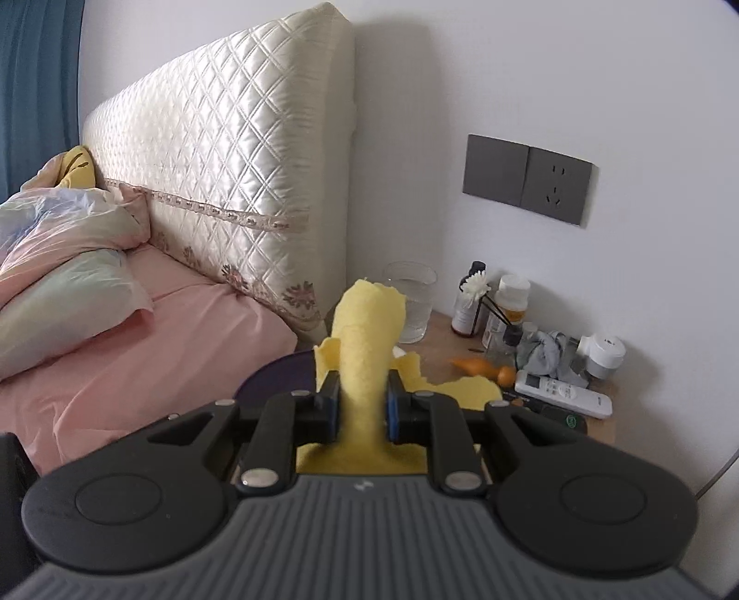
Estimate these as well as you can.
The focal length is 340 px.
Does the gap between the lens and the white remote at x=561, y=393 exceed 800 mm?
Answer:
No
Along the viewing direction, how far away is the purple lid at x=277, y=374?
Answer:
19.3 cm
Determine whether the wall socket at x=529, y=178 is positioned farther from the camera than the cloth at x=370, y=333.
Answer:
Yes
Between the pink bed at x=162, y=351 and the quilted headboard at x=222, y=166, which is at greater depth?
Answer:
The quilted headboard
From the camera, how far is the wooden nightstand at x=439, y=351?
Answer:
47.6 cm
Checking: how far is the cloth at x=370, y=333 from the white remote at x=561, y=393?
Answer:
35.8 cm
